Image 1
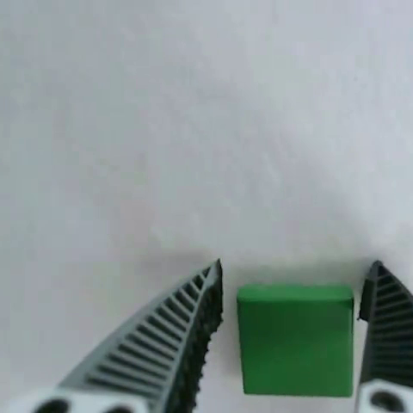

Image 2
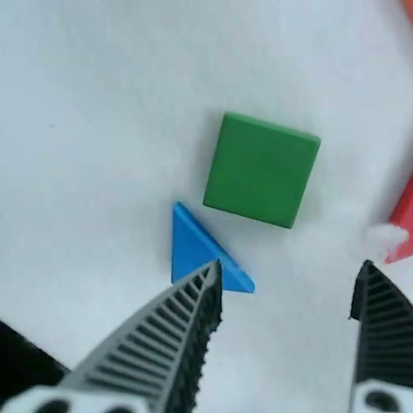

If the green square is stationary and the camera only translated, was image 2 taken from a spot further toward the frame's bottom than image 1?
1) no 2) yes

2) yes

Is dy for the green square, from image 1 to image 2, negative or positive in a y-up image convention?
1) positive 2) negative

1) positive

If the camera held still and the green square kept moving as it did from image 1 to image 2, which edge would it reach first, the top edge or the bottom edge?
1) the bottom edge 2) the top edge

2) the top edge

